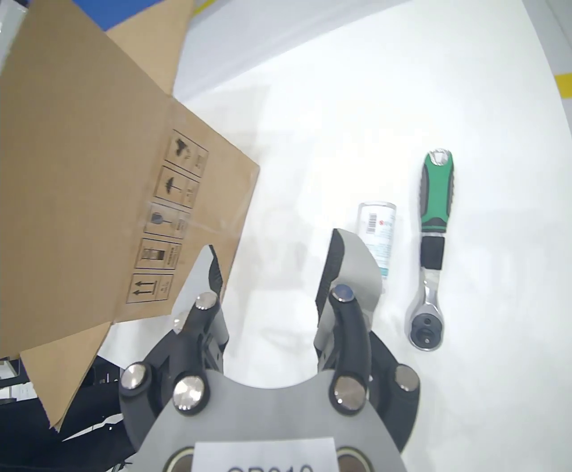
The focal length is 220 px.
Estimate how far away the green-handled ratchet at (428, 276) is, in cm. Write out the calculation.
True size: about 19.5 cm
Edge pixels: (423, 349), (439, 149)
Size in the image = sqrt((439 - 423)^2 + (349 - 149)^2) = 201 px
Depth = focal length * true size / size in the image = 220 * 19.5 / 201 = 21.3 cm
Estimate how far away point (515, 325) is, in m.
0.18
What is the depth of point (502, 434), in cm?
17.5
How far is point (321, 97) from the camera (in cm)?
30.6
